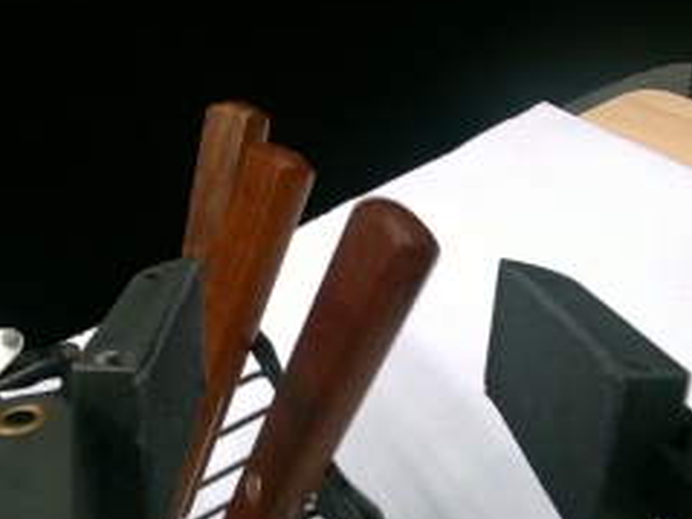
As for point (450, 268) and point (409, 65), the farther away is point (409, 65).
As for point (424, 360) and point (542, 218), the farther away is point (542, 218).
As for point (658, 137) and point (395, 494), the farther away is point (658, 137).
Point (296, 421) appears at a camera distance of 115 millimeters.
As the crow flies, point (542, 218) to point (658, 137) is 135 millimeters.
